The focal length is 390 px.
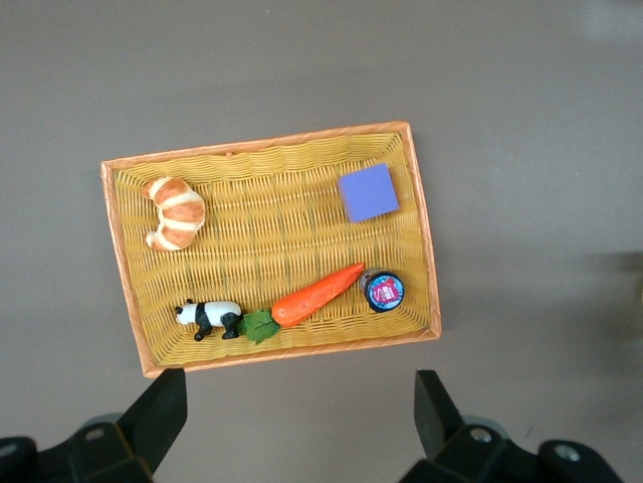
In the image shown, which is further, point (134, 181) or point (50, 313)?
point (50, 313)

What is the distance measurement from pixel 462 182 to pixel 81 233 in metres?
0.551

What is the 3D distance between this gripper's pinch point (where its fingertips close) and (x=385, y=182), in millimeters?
364

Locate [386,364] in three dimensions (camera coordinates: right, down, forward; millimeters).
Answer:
(91, 175, 573)

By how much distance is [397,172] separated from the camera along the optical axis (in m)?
0.516

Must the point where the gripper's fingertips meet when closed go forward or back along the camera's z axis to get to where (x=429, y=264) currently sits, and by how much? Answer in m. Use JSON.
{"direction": "forward", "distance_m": 0.331}

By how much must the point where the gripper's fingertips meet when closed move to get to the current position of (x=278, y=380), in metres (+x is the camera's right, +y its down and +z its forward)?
(-0.057, 0.136, 0.407)

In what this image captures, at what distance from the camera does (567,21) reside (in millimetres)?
548

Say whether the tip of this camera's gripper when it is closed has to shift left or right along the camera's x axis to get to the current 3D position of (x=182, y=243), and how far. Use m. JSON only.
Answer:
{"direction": "left", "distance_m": 0.178}

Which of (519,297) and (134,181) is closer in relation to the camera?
(134,181)

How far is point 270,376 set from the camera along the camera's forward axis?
0.570 m

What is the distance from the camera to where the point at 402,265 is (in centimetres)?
54.4

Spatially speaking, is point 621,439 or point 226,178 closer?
point 226,178

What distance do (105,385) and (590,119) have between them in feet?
2.637

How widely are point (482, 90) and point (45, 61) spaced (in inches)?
24.17

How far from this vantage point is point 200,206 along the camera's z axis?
1.691 feet

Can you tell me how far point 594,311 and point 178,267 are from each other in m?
0.614

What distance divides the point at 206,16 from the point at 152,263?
351 millimetres

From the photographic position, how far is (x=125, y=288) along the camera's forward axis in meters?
0.493

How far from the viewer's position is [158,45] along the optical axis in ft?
1.767

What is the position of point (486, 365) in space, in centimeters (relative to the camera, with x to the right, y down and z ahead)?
(24.1, 17.8, 57.7)

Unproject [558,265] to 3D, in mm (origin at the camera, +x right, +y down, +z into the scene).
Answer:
(344, 28, 570)

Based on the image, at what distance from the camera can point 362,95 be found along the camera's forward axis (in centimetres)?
54.9

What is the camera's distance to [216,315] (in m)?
0.527

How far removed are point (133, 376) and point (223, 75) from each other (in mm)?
451
